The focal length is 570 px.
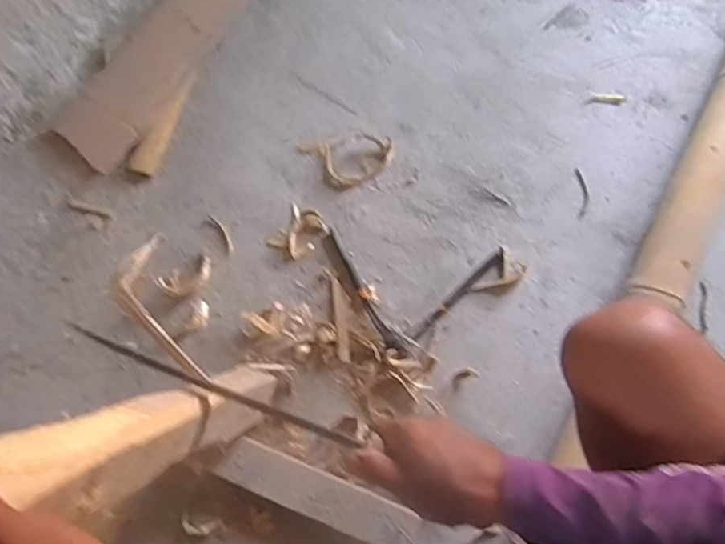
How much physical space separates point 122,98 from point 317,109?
297 mm

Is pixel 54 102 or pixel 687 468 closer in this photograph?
pixel 687 468

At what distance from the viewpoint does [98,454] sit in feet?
1.105

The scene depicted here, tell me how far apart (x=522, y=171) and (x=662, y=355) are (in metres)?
0.476

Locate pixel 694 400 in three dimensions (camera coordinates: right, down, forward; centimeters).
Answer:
(25.0, 9.7, 39.6)

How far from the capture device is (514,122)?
86.1 centimetres

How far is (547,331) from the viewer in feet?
2.518

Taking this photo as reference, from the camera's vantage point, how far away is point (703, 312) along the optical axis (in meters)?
0.733

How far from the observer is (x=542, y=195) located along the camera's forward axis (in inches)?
32.29

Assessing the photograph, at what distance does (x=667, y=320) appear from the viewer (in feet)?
1.404

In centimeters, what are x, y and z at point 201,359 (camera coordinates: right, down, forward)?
(-21.8, 12.3, 82.3)

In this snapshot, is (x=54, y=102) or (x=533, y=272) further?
(x=54, y=102)

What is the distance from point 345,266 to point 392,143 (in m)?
0.200

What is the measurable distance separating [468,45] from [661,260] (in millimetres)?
456

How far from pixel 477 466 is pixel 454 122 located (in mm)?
598

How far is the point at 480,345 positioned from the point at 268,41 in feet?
1.907

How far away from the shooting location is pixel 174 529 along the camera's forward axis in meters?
0.769

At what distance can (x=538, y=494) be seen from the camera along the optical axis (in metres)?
0.373

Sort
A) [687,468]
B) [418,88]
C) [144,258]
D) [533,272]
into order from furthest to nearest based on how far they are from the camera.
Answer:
[418,88] → [533,272] → [144,258] → [687,468]

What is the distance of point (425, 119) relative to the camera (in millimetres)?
882

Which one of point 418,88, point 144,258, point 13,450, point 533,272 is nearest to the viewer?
point 13,450

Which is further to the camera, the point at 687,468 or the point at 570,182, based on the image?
the point at 570,182

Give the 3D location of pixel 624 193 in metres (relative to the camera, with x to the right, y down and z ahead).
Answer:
(0.385, -0.115, 0.799)
